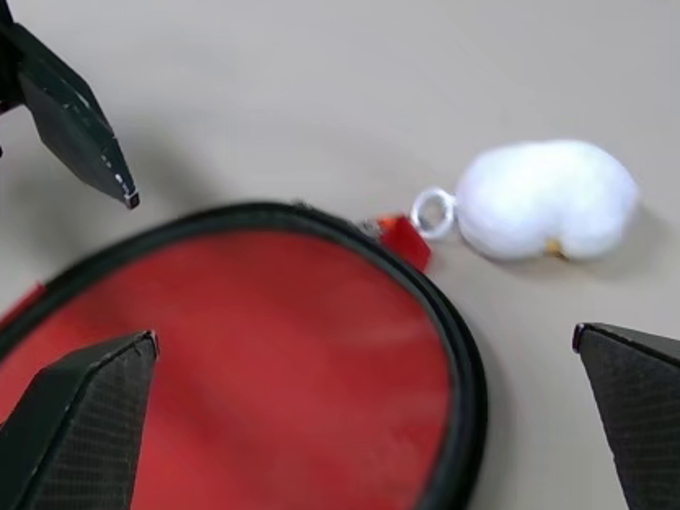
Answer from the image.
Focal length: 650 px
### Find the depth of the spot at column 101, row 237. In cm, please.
Depth: 29.6 centimetres.

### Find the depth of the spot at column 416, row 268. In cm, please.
Depth: 26.2 centimetres.

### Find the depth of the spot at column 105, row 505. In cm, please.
Depth: 7.5 centimetres.

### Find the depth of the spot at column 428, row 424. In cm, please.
Depth: 20.5 centimetres.

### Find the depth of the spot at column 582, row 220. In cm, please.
Depth: 24.9 centimetres.

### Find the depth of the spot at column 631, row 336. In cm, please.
Depth: 9.4 centimetres.

